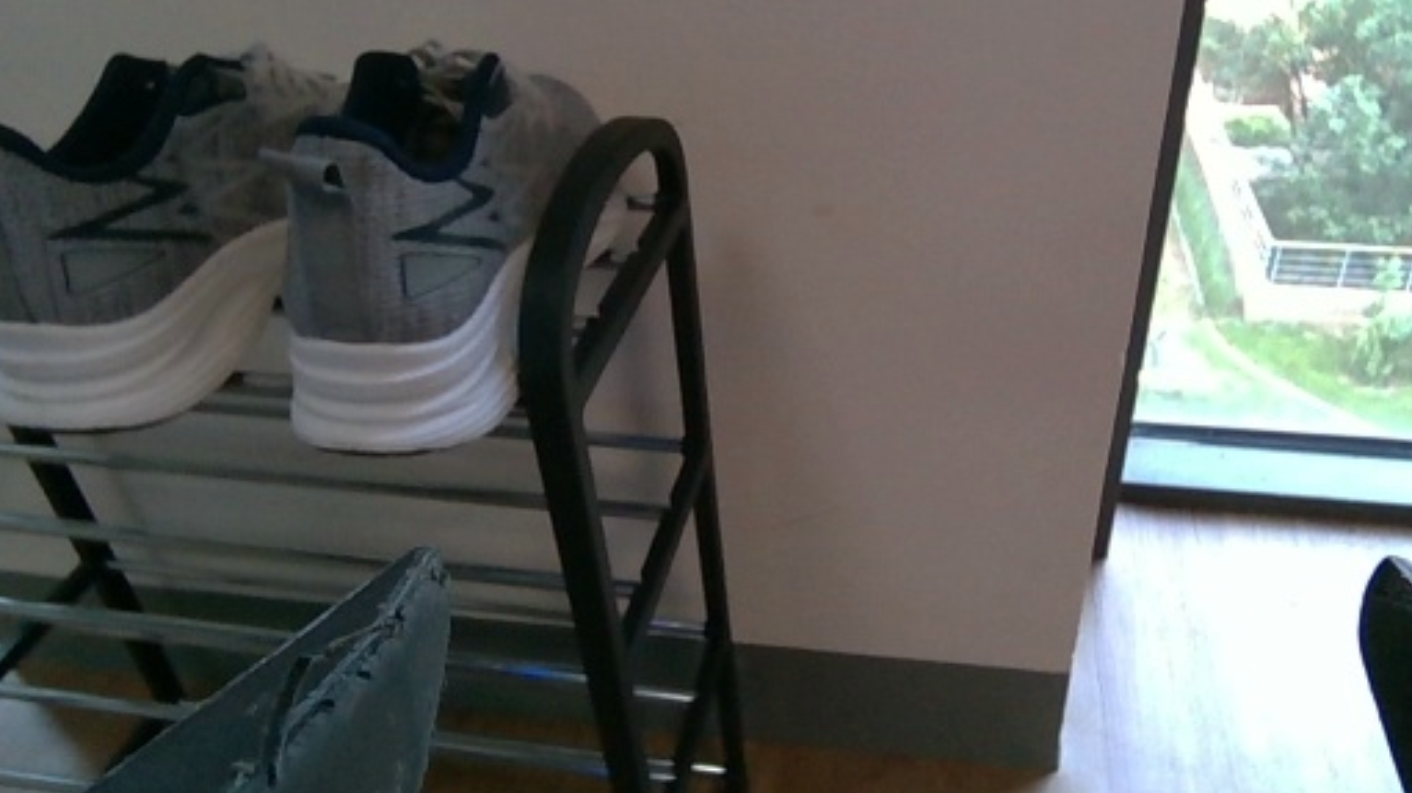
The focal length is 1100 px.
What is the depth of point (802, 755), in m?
0.891
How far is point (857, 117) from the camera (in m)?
0.561
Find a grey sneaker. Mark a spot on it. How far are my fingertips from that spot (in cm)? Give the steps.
Where the fingertips would meet: pixel (902, 586), depth ≈ 10.0 cm
Grey sneaker: pixel (125, 250), depth ≈ 38.5 cm
Ahead = object depth − fingertip depth = 38.5 − 10.0 = 28.5 cm
Right of the fingertips ≈ -25.1 cm
Down from the fingertips ≈ -5.4 cm
Total distance = √(ahead² + right² + down²) = √(28.5² + (-25.1)² + (-5.4)²) = 38.4 cm
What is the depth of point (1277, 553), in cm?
111.3
